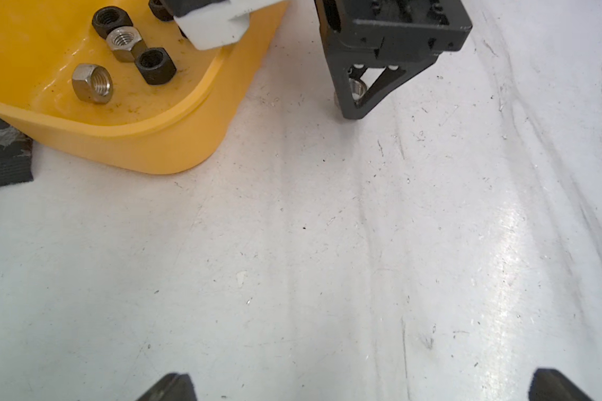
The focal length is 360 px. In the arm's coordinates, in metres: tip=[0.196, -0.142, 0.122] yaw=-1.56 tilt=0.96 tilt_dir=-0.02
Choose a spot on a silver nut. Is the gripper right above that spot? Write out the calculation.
Silver nut: pixel (92, 80)
Spot straight below the gripper: (337, 384)
Error right in the image ≈ -0.168 m
Error up in the image ≈ 0.168 m
Image right, in the arm's axes = (cos(yaw), sin(yaw)) = (cos(-1.56), sin(-1.56)) = (0.011, -1.000)
Image up, in the arm's axes = (-sin(yaw), cos(yaw)) = (1.000, 0.011)
Move = error right · image right + error up · image up = -0.168 · (0.011, -1.000) + 0.168 · (1.000, 0.011) = (0.166, 0.170) m
Goal = tip + move = (0.196, -0.142) + (0.166, 0.170) = (0.362, 0.028) m
Distance to move = √(0.166² + 0.170²) = 0.238 m
Lined up (within 0.02 m)? 0.238 ≥ 0.02, so no
